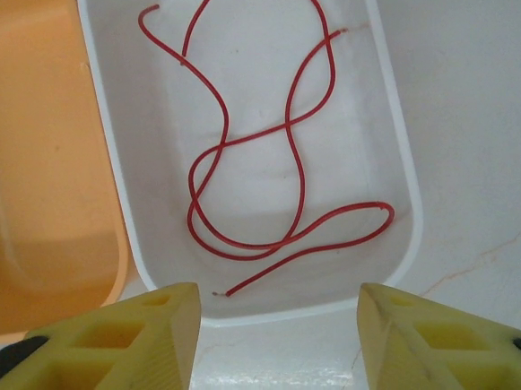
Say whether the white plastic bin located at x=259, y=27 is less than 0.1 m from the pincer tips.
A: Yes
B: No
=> B
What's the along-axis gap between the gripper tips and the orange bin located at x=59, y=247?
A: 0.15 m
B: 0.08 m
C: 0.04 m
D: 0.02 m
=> A
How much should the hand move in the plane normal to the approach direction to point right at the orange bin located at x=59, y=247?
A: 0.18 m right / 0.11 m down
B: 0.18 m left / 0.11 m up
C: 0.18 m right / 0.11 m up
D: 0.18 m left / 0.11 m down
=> D
